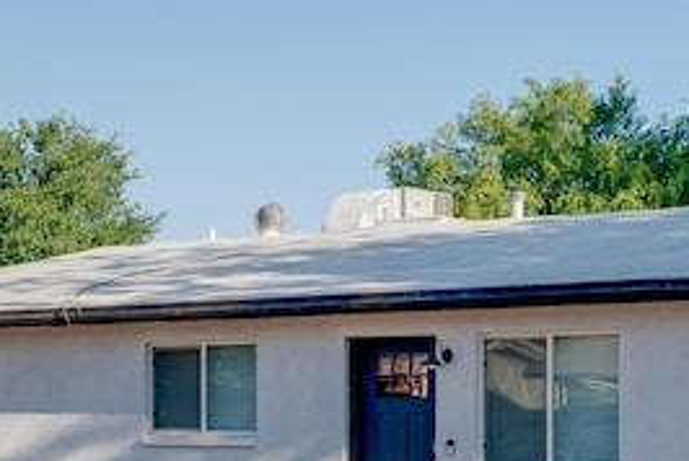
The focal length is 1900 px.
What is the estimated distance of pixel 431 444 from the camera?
17267mm

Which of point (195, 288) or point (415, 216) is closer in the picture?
point (195, 288)

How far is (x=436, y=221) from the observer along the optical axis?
2322 centimetres

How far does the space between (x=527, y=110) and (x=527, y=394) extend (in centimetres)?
4173

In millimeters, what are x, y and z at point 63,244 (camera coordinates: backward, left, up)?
(-59158, 8598, -435)

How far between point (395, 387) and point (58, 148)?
45160 mm

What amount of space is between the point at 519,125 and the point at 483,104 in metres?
1.59

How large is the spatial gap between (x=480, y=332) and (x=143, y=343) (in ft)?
13.6

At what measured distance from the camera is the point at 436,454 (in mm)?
17092

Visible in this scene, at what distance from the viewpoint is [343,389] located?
58.2 ft

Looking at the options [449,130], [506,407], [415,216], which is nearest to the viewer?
[506,407]

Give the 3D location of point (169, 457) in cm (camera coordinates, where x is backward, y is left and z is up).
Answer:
(-1912, 173, -226)

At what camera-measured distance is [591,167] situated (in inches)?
2183

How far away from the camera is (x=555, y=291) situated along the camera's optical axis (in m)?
15.8

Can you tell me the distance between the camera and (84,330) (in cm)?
1987

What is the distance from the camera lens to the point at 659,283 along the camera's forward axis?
1522 cm

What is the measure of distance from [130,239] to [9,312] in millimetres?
41565

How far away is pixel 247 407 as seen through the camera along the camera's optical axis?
18.7m

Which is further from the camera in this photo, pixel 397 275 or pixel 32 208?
pixel 32 208

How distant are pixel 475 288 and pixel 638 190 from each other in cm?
3738

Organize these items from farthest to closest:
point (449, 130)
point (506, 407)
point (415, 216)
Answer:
1. point (449, 130)
2. point (415, 216)
3. point (506, 407)

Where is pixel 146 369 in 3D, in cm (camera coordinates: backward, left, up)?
(-1942, 199, -140)

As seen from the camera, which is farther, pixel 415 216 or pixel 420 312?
pixel 415 216
